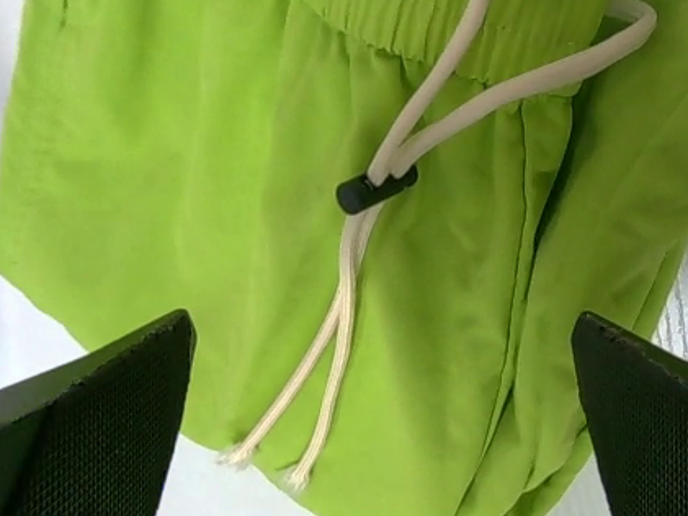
whether the surface at (435, 350) is farther from the viewer than the surface at (685, 102)
Return JSON.
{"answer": true}
If you measured straight from the dark toggle located at (370, 190) to the surface at (152, 147) with a ruler, what would you get in centimeters? Return JSON.
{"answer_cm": 14.2}
Estimate depth: the dark toggle located at (370, 190). Report lengths in centimeters. Return JSON.
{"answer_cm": 17.6}
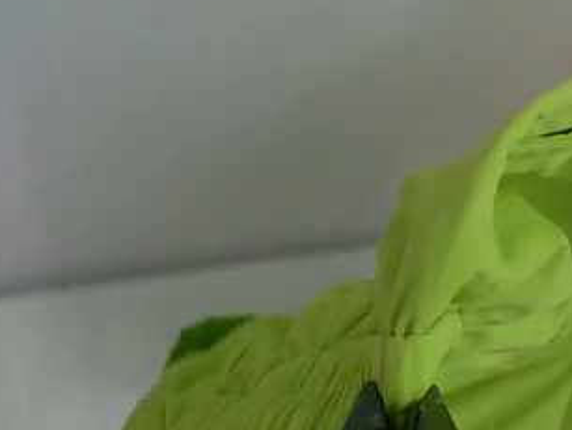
If you measured straight from the surface at (215, 298) to the surface at (230, 49) with a ruler, what would you get in centimeters? Return JSON.
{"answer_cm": 25.1}
Estimate depth: the surface at (215, 298). Report lengths in centimeters. Return JSON.
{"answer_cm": 68.5}
